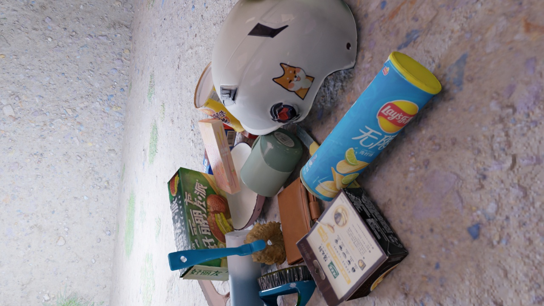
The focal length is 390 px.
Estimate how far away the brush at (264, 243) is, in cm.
63.6
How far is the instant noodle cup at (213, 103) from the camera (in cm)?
83.1
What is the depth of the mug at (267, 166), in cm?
71.8
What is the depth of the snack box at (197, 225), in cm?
82.6
